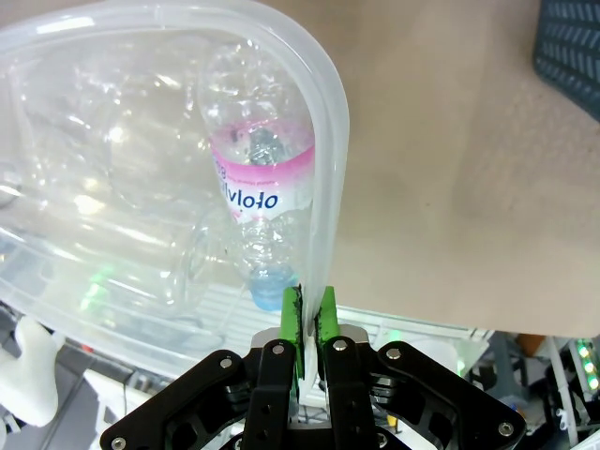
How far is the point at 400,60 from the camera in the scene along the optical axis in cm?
23.7

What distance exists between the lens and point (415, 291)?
1.223 feet

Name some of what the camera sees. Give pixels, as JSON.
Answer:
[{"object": "crinkled pink-labelled bottle", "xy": [250, 177]}]

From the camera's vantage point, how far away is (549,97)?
8.67 inches

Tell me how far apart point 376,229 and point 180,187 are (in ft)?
0.62

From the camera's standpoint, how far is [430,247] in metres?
0.33

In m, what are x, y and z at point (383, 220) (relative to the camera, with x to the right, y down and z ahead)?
(0.082, -0.011, 0.327)

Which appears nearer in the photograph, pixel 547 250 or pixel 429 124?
pixel 429 124

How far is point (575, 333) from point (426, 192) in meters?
0.35

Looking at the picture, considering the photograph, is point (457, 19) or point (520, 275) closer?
point (457, 19)

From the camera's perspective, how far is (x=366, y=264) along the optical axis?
363 millimetres

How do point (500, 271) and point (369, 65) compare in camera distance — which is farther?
point (500, 271)

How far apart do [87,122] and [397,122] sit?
0.27 meters

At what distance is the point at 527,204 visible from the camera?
0.928 feet

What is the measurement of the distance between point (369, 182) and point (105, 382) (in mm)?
1037

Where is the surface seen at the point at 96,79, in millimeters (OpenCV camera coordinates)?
(-172, -129, 230)

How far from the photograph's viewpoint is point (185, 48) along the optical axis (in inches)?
8.23

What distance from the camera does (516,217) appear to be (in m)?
0.29
